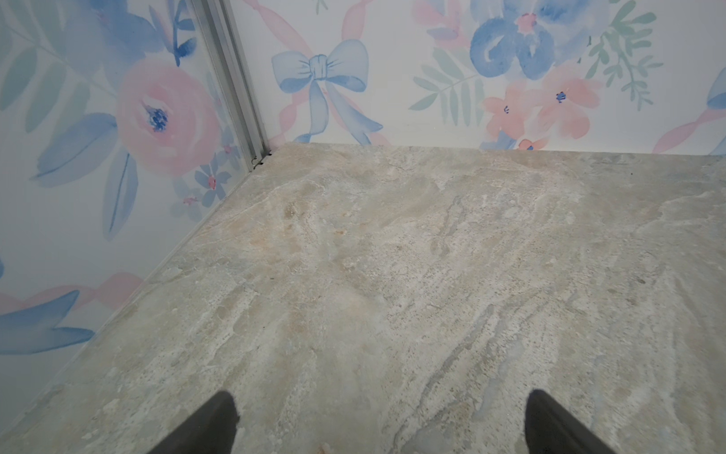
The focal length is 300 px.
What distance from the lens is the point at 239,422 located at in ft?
0.60

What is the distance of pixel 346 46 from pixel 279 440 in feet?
1.39

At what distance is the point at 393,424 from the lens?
17.3cm

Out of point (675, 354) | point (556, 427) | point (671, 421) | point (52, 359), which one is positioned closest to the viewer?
point (556, 427)

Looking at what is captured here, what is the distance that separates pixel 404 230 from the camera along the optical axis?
303mm

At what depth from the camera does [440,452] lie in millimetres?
160

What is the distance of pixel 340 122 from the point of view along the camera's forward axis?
47.9 centimetres

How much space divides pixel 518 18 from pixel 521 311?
1.092 feet

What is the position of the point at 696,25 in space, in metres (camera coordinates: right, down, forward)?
(0.378, -0.213, 0.320)

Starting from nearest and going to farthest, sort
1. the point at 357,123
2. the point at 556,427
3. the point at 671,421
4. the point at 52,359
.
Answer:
the point at 556,427 < the point at 671,421 < the point at 52,359 < the point at 357,123

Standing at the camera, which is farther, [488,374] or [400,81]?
[400,81]

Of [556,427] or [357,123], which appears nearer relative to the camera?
[556,427]

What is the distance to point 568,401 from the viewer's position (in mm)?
170

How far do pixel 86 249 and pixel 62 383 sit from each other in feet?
0.41

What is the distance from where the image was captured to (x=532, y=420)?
86 mm

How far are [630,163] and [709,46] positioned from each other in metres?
0.14

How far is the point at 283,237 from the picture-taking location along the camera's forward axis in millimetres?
314

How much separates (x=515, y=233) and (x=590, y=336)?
108 millimetres

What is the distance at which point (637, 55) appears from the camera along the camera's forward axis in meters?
0.35

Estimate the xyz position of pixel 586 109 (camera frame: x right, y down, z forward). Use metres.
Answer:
(0.302, -0.148, 0.389)

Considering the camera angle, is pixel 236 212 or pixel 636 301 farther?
pixel 236 212

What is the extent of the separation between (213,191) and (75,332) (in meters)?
0.22

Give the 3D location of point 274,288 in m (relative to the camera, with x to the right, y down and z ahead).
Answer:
(-0.075, 0.050, 0.263)
